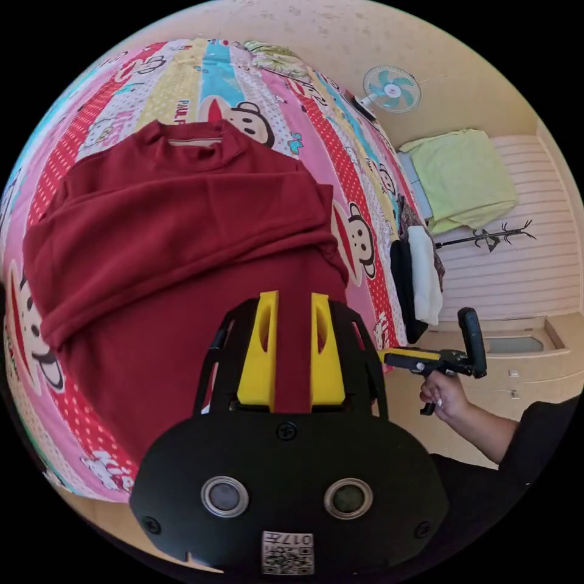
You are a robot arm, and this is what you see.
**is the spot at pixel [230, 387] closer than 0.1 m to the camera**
Yes

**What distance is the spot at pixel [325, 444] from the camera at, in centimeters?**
4 cm

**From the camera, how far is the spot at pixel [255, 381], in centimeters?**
7 cm

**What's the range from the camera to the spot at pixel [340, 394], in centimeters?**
6 cm

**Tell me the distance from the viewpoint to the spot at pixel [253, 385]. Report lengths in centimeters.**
7 cm

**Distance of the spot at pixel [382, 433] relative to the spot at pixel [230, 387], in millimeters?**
62 mm

